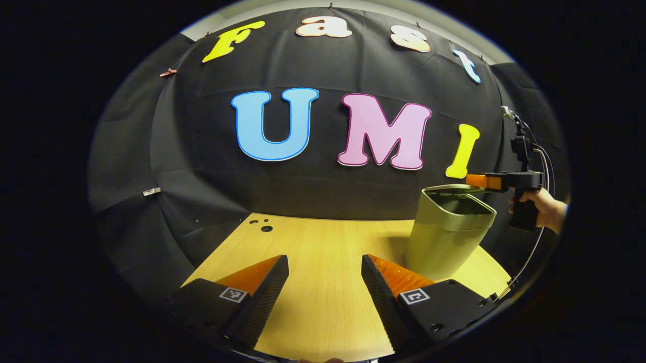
Q1. Need the closer of the table at (323,298) and the light bin at (446,237) to the camera. Tell me briefly.
A1. Closer: the light bin

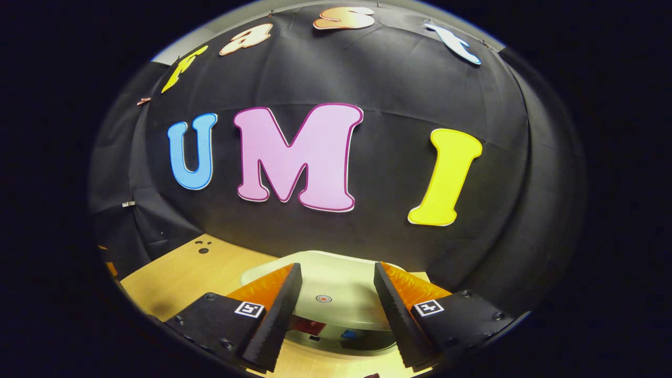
Q2. Need the closer of the surface at (381,237) and the surface at (259,238) to the camera. Tell me briefly.
A2. Closer: the surface at (381,237)

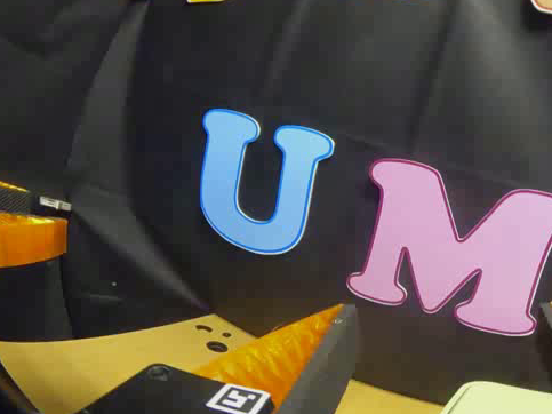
Q3. Need the closer of the surface at (297,98) and the surface at (151,137) to the camera. Tell me briefly.
A3. Closer: the surface at (297,98)

